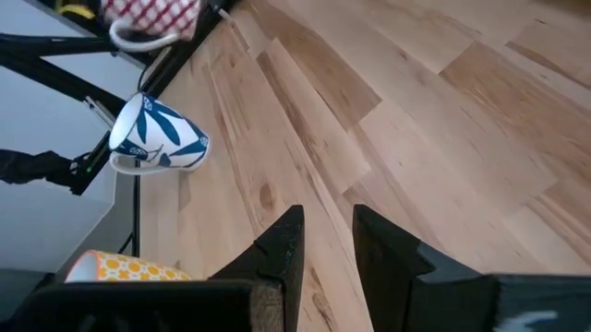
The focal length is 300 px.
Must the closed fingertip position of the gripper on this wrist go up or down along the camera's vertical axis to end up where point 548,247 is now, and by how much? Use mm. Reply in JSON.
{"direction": "down", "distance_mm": 26}

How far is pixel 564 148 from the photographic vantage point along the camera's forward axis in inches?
6.86

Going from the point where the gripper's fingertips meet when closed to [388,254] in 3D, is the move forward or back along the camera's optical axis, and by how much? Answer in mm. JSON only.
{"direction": "back", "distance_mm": 38}

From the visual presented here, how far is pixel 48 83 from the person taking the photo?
56.3 centimetres

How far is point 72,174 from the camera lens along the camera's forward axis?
2.370 ft

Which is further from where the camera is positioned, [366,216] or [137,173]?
[137,173]

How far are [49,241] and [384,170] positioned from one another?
11.461 feet

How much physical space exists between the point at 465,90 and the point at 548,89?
1.94 inches

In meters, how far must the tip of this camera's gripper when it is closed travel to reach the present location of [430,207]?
0.130

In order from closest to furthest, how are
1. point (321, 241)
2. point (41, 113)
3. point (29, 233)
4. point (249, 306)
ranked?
point (249, 306), point (321, 241), point (41, 113), point (29, 233)

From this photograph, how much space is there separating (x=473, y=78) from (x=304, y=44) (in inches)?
8.63

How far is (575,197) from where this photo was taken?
0.536 feet

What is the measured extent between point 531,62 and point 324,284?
219 millimetres

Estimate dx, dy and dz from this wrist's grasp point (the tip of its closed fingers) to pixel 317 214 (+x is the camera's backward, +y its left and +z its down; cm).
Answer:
(-16.1, -0.4, 2.4)

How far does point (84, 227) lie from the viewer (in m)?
2.793

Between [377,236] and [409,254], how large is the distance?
11 mm

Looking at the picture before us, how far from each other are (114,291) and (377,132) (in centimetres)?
24.7

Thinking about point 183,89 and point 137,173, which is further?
point 183,89

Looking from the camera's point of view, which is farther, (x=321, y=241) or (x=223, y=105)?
(x=223, y=105)

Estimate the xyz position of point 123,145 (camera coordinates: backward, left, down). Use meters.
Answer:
(-0.358, 0.214, -0.026)

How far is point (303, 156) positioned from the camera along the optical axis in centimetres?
30.7

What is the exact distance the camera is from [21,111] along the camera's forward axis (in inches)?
87.15

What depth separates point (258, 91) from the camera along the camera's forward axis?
40.8 cm

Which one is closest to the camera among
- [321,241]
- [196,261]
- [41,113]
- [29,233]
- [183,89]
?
[321,241]

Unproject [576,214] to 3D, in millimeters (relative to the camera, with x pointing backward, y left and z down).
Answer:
(-161, -149, 26)

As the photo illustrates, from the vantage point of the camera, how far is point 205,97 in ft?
1.655

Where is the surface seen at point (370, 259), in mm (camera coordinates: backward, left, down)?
(-83, -19, 26)
